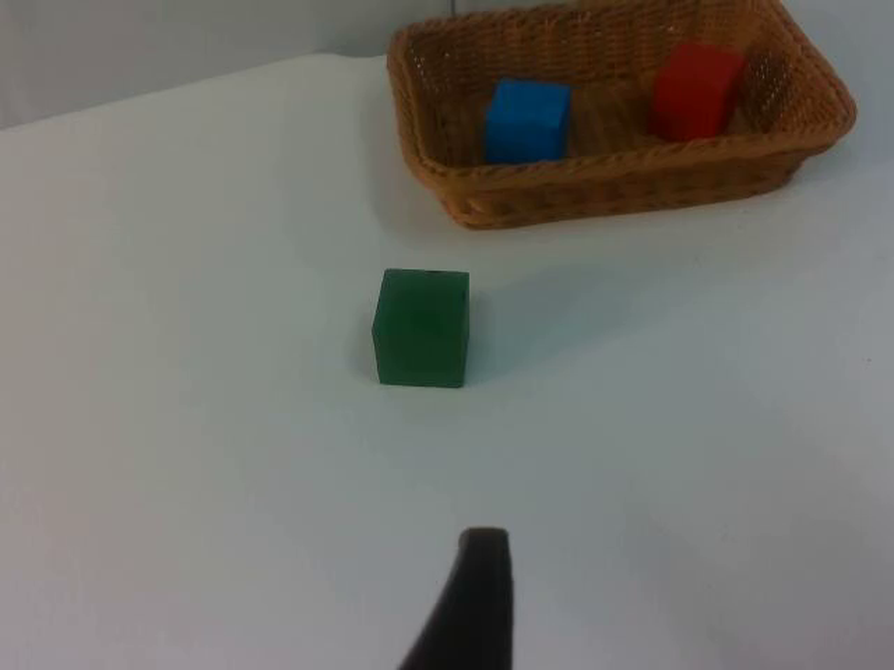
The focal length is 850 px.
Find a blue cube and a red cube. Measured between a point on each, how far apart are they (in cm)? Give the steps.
Blue cube: at (528, 112), depth ~ 56.6 cm
Red cube: at (696, 84), depth ~ 58.2 cm
Gap across the image ~ 11.6 cm
Depth gap = 58.2 - 56.6 = 1.6 cm
Straight-line distance = sqrt(gap across the image**2 + depth gap**2) = sqrt(11.6**2 + 1.6**2) = 11.7 cm
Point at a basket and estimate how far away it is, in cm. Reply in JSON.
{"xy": [604, 48], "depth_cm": 66.2}
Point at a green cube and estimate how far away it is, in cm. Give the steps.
Position in the image: (421, 327)
Edge pixels: (419, 386), (423, 271)
Size in pixels = sqrt((423 - 419)**2 + (386 - 271)**2) = 115 px
Actual size ~ 6.6 cm
Depth = focal length * actual size / size in pixels = 850 * 6.6 / 115 = 48.8 cm
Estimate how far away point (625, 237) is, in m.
0.578
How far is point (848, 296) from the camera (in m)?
0.536
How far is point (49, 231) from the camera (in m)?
0.603
